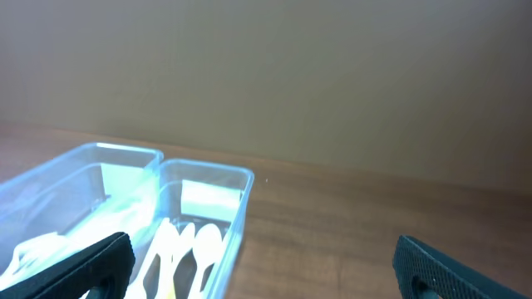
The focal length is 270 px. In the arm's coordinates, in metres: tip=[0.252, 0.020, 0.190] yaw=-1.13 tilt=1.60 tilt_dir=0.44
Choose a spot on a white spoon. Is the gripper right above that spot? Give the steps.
White spoon: at (208, 241)
Spot straight below the gripper: below the picture
Offset right in the picture ≈ -0.059 m
Offset up in the picture ≈ 0.209 m
Picture right, in the arm's axes = (cos(yaw), sin(yaw)) = (cos(-1.13), sin(-1.13)) = (0.427, -0.904)
Picture up, in the arm's axes = (-sin(yaw), cos(yaw)) = (0.904, 0.427)
Move = offset right · picture right + offset up · picture up = -0.059 · (0.427, -0.904) + 0.209 · (0.904, 0.427) = (0.164, 0.143) m
Target = tip + move = (0.252, 0.020) + (0.164, 0.143) = (0.416, 0.163) m
Length of the move = √(0.164² + 0.143²) = 0.218 m
Lined up (within 0.02 m)? 0.218 ≥ 0.02, so no
